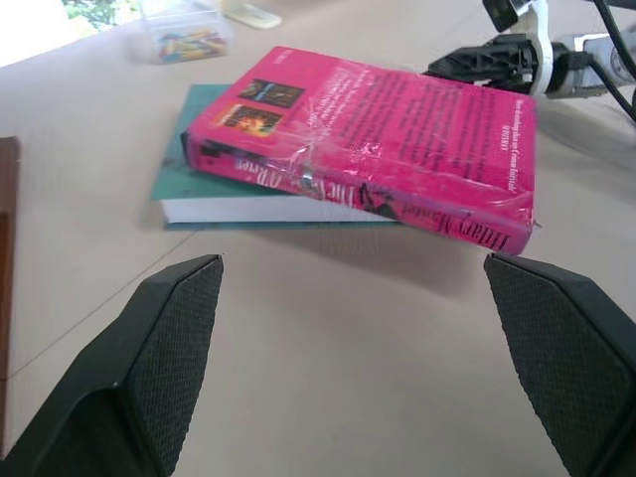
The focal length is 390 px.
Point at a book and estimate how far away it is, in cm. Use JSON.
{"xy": [429, 153], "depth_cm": 25.2}
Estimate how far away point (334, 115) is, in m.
0.279
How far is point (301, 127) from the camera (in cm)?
26.8
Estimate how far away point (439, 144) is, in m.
0.259
